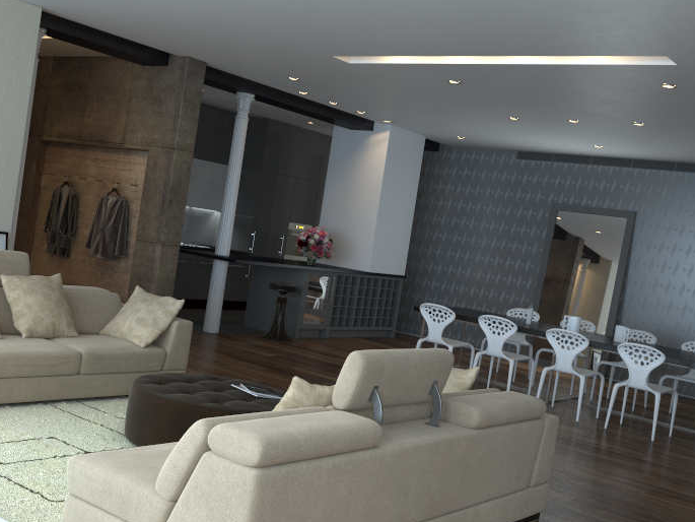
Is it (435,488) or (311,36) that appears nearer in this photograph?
(435,488)

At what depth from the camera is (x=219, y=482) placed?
10.2 feet

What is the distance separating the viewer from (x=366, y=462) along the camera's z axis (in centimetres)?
355

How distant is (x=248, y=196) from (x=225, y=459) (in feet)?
36.0

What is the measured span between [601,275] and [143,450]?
959cm

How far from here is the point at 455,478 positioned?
4.16 metres

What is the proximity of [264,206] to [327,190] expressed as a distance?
1.39 metres

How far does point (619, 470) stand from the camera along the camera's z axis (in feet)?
21.9

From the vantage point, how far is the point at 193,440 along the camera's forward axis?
3201 millimetres

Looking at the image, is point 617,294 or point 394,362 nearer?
point 394,362

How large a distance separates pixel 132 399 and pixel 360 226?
25.0 ft

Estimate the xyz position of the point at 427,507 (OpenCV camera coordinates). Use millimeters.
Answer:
(353, 1087, 3992)

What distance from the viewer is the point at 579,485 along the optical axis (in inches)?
237

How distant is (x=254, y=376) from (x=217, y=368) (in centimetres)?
38

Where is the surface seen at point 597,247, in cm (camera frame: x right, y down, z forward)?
(342, -19, 1244)

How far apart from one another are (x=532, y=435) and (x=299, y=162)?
33.3 feet

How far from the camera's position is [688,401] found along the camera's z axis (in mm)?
11242

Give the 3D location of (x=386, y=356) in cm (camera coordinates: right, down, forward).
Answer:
(16, 41, 387)

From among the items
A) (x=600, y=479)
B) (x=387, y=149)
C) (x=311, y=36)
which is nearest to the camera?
(x=600, y=479)

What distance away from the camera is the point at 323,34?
24.0ft

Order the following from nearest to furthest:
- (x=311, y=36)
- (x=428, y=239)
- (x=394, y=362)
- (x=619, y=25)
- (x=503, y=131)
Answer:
1. (x=394, y=362)
2. (x=619, y=25)
3. (x=311, y=36)
4. (x=503, y=131)
5. (x=428, y=239)

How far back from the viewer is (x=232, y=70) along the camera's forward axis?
9.80m

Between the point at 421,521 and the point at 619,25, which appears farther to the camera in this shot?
the point at 619,25
